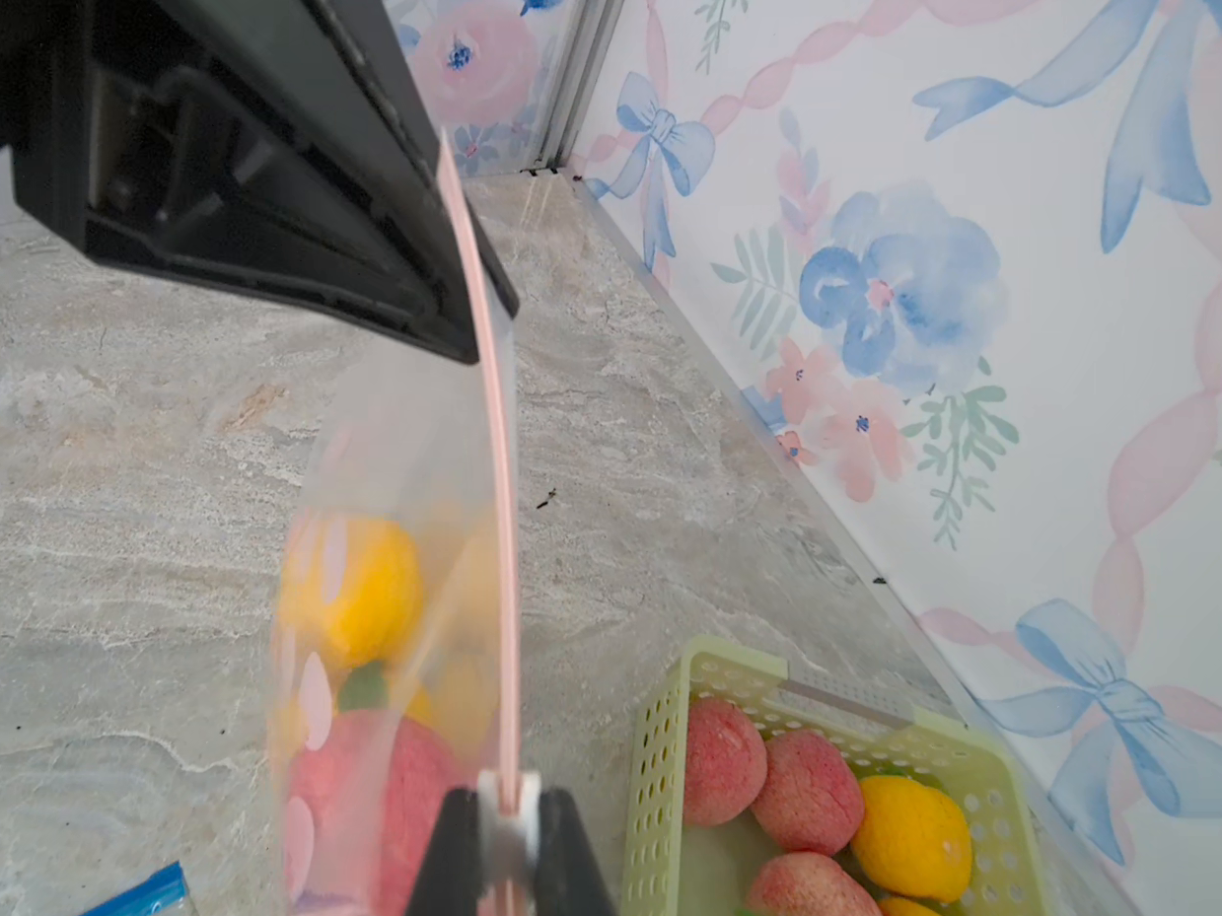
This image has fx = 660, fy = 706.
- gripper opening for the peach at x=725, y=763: 48 millimetres
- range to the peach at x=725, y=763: 366 millimetres
